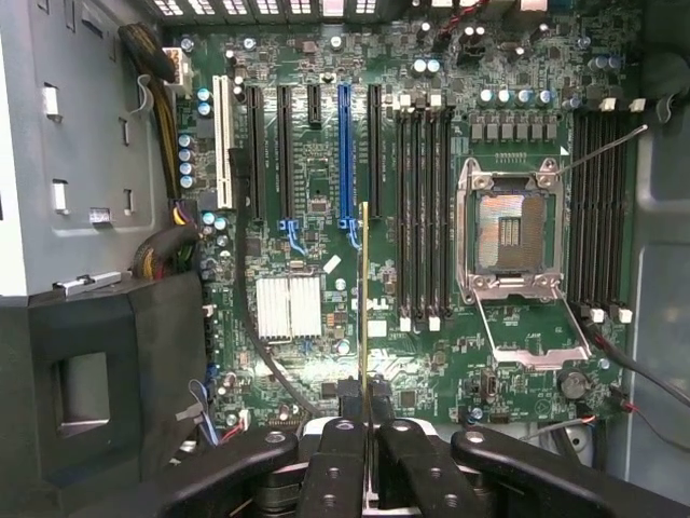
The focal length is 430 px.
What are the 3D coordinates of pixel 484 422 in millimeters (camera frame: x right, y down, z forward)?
(106, 120, 319)

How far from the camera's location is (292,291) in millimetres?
298

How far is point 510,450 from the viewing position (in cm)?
9.5

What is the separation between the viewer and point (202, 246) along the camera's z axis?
0.982 feet

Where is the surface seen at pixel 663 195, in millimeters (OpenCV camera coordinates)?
(214, -46, 281)

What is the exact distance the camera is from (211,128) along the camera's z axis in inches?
11.27

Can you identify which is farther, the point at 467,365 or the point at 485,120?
the point at 467,365

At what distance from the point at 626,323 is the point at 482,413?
4.99 inches

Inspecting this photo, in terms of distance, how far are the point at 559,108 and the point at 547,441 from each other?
25.6 centimetres

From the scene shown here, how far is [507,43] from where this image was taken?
28.7 cm

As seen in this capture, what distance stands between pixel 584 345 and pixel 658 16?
22.3 centimetres

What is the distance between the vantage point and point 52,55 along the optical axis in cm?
17.3

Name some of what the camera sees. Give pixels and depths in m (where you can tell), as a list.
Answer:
- motherboard (314, 173): 0.296 m
- ram (367, 314)

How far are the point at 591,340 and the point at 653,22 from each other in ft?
0.72

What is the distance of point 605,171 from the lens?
0.29m

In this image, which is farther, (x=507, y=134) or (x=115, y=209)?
(x=507, y=134)

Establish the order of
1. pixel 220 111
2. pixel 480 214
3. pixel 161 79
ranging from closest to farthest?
pixel 161 79
pixel 220 111
pixel 480 214

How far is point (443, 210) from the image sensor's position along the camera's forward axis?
298mm
